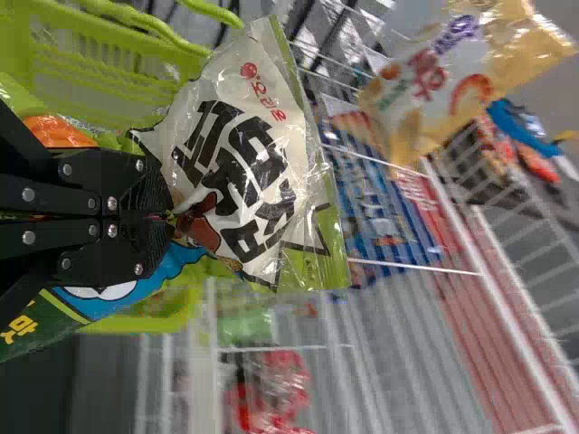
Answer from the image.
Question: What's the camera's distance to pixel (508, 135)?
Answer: About 1.459 m from the camera.

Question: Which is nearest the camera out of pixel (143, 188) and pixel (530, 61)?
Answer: Pixel (143, 188) is nearer the lens.

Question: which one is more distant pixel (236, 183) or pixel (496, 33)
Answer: I'd go with pixel (496, 33).

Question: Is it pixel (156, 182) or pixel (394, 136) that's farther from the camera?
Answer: Pixel (394, 136) is deeper.

